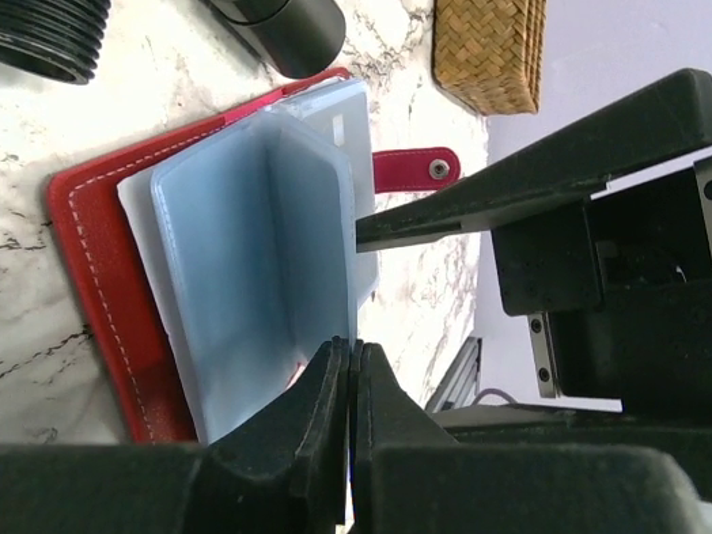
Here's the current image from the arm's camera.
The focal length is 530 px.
| required lateral move for the red card holder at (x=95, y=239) | left |
